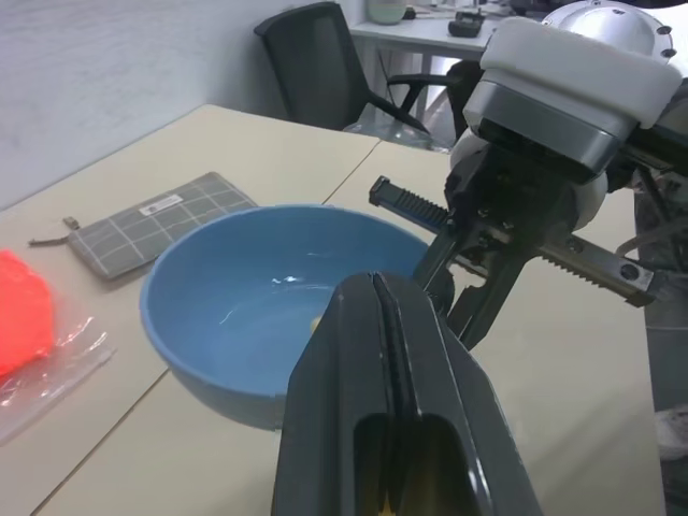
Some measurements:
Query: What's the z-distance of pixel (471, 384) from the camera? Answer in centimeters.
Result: 6.3 centimeters
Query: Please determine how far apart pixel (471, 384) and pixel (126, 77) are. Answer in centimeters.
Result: 82.7 centimeters
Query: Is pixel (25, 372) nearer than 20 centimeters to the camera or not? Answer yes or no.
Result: No
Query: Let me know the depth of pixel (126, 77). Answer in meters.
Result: 0.716 meters
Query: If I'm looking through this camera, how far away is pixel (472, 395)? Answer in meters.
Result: 0.061 meters
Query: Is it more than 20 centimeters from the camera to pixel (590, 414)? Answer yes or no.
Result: Yes
